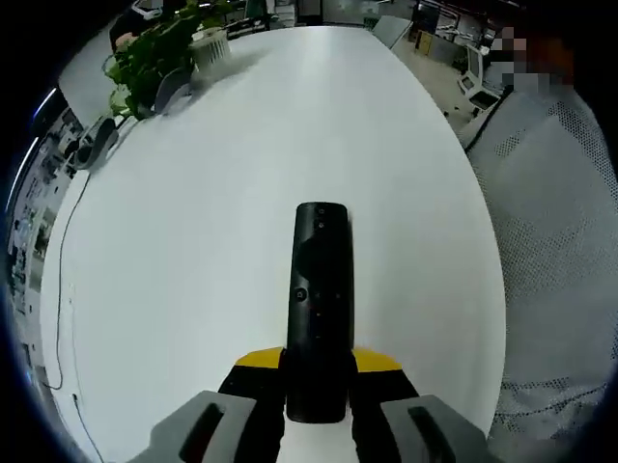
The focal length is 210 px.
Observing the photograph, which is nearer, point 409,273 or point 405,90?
point 409,273

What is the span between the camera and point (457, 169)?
0.179 metres

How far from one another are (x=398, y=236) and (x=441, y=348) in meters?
0.095

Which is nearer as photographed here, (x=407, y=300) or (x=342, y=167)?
(x=407, y=300)

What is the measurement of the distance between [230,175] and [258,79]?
25.9 cm

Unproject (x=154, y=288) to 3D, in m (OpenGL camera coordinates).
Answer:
(-0.153, -0.038, -0.141)

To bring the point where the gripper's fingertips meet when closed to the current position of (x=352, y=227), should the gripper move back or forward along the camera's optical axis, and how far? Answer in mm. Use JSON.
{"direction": "forward", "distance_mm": 32}

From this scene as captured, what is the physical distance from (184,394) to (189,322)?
0.069m

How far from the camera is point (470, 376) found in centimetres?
10.8

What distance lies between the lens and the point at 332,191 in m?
0.168

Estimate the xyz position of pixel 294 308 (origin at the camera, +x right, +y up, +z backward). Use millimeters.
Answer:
(-15, -35, -114)

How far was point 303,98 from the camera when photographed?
0.229 metres

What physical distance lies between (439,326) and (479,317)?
1.73 inches

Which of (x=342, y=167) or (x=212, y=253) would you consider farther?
(x=342, y=167)

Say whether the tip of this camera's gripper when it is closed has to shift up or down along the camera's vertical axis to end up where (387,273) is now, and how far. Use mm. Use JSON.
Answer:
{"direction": "up", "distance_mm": 32}

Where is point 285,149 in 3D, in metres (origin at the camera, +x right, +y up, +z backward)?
(-0.035, 0.101, -0.189)

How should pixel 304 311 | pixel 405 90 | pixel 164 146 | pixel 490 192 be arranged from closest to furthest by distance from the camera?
pixel 304 311, pixel 490 192, pixel 164 146, pixel 405 90

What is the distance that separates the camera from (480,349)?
115 millimetres

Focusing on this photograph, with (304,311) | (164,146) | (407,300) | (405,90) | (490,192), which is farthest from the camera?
(405,90)

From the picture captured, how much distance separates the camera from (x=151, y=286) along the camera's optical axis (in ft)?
0.466

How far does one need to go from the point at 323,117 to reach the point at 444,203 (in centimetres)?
16.8

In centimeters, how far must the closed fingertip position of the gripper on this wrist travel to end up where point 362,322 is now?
3.3

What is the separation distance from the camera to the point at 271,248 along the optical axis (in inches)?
5.98

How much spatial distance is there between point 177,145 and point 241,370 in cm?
29.5

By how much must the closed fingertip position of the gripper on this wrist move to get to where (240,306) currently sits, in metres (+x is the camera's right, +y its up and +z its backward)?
(-0.055, 0.008, -0.013)

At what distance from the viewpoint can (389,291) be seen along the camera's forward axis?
0.452 feet

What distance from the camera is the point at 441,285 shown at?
137 mm
